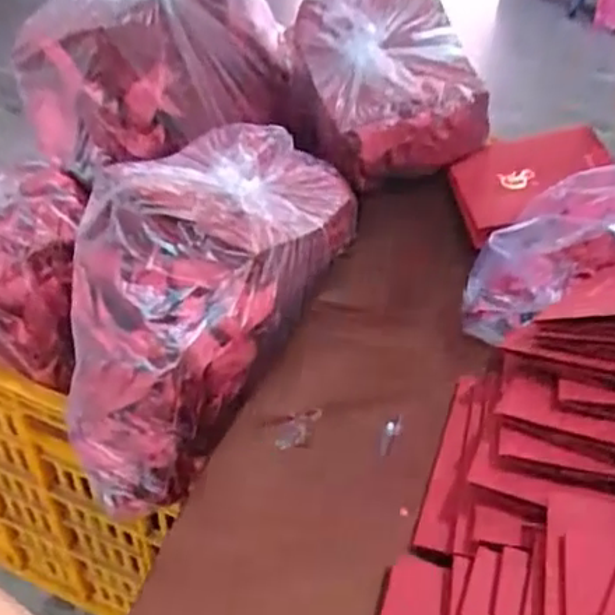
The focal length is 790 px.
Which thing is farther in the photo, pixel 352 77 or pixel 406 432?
pixel 352 77

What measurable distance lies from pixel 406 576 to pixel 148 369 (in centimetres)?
23.9

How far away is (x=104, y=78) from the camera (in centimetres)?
67.6

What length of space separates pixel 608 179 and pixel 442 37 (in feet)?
0.762

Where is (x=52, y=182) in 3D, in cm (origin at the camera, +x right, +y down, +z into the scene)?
(-22.7, -11.1, 71.1)

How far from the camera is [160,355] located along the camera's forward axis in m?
0.557

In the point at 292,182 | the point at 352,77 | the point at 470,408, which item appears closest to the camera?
the point at 470,408

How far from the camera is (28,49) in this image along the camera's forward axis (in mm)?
699

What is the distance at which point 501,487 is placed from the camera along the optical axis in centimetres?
43.4

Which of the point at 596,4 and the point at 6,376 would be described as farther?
the point at 596,4

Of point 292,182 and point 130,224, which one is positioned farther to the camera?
point 292,182

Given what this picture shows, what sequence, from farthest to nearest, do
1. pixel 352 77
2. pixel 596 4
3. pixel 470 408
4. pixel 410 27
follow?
pixel 596 4 > pixel 410 27 > pixel 352 77 > pixel 470 408

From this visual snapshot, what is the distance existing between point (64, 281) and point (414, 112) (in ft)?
1.078

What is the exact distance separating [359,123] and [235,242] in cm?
21.0

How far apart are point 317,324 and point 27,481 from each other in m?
0.407

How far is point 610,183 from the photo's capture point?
0.581 metres

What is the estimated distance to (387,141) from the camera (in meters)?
0.694

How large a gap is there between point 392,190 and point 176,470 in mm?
323

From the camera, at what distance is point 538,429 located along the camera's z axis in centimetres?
44.1

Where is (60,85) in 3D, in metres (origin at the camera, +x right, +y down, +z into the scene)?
(-0.215, -0.192, 0.699)

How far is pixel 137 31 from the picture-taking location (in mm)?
672

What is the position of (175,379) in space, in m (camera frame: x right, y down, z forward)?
(-0.093, 0.051, 0.552)

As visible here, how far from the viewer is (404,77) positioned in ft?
2.278
